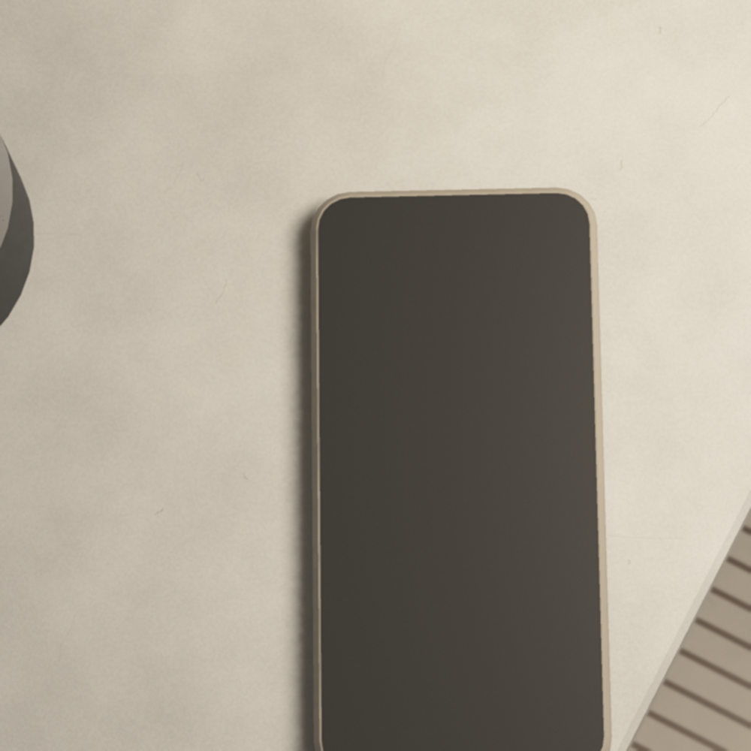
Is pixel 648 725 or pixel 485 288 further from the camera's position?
pixel 648 725

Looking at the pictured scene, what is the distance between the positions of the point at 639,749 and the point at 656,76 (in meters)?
0.907

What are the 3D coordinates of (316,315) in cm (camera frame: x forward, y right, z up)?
(83.6, -1.5, 1.6)

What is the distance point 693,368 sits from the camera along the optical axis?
0.837m

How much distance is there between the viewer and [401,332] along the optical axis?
83.4 centimetres

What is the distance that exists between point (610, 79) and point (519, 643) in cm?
15.4

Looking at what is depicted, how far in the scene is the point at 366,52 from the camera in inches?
33.92

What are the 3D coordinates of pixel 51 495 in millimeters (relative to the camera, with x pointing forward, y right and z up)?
(836, -83, -31)

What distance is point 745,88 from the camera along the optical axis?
855mm

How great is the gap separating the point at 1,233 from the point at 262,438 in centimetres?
8.7

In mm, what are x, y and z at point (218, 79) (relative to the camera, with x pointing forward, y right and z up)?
(861, -42, 78)

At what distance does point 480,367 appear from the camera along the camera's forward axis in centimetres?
83.1

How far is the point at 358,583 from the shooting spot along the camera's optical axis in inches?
32.23

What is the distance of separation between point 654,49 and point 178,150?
12.9 centimetres

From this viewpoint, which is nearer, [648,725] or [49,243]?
[49,243]

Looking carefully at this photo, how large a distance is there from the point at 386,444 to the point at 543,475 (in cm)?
4.1

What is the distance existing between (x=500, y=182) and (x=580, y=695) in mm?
138

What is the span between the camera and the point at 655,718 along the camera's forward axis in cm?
172.1

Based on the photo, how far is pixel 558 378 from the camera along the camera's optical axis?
2.722 ft

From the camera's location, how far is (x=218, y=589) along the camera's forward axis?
32.60 inches

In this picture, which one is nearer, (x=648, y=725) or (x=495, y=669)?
(x=495, y=669)
